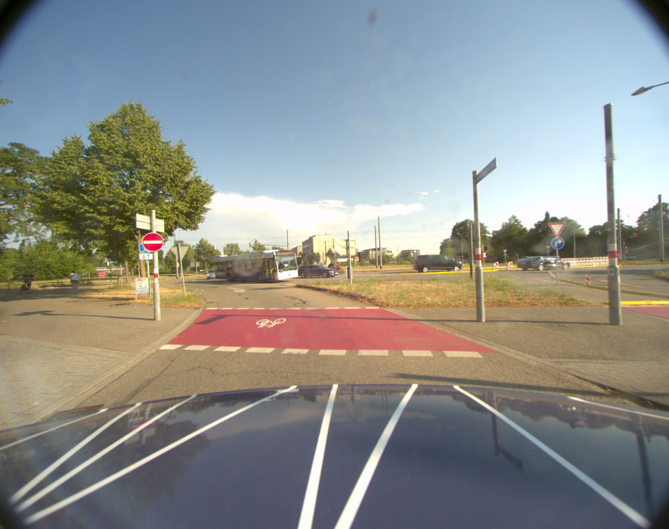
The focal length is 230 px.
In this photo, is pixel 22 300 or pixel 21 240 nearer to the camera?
pixel 22 300

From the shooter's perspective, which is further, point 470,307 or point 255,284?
point 255,284

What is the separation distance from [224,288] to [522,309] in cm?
1938

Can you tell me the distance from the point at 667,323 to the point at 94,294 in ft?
90.4

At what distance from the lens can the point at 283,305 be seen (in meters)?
10.0

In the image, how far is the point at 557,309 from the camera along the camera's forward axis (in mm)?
6950

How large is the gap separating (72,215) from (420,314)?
1685cm

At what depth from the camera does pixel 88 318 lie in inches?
340

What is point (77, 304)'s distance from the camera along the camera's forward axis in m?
12.6

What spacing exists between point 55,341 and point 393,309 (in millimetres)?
9277

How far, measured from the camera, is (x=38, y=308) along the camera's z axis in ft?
38.1

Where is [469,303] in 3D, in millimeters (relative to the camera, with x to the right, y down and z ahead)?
(4526, 1233, 7968)

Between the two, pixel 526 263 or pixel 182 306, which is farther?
pixel 526 263

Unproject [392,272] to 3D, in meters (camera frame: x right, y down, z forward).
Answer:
(6.92, 0.67, 28.53)

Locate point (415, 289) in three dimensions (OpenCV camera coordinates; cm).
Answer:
(408, 115, 1201)

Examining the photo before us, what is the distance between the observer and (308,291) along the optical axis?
1466cm

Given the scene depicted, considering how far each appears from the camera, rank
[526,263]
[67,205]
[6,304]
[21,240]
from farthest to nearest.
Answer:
1. [21,240]
2. [526,263]
3. [6,304]
4. [67,205]

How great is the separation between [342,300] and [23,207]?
36.2 meters

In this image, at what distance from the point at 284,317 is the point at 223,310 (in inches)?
135

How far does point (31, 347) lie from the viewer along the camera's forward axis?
5557 millimetres

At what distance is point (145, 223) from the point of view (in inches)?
472

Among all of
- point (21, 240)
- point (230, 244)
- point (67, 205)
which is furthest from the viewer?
point (230, 244)

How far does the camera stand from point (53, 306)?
39.2 feet
